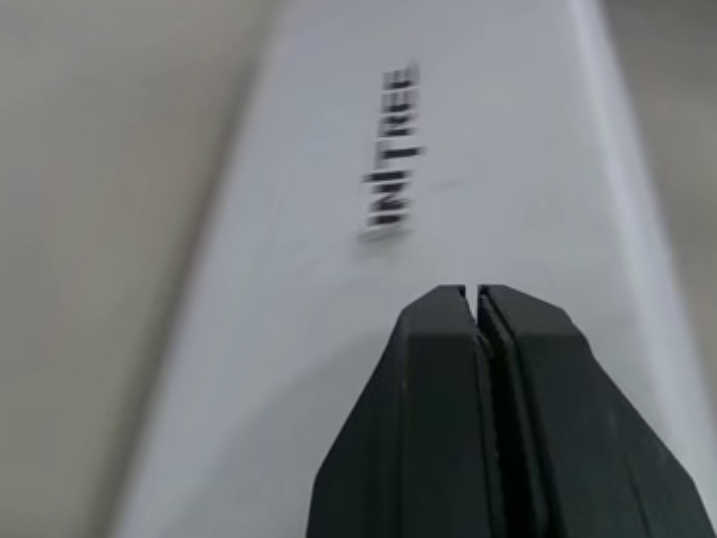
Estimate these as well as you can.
Operator: Say which is nearer to the lens: the spot at pixel [470, 136] or the spot at pixel [696, 501].
(1) the spot at pixel [696, 501]
(2) the spot at pixel [470, 136]
Robot: 1
Operator: Is the spot at pixel [368, 415] out past 5.3 cm from the camera?
(1) No
(2) Yes
Robot: 2
Operator: Is the spot at pixel [551, 478] in excess of 3 cm from the lens?
(1) Yes
(2) No
Robot: 1
Operator: Are the camera and the spot at pixel [362, 185] separated by more than 20 cm?
(1) Yes
(2) No
Robot: 2
Operator: The spot at pixel [501, 352] is how far from the spot at pixel [496, 362]?
Robot: 0.2 cm
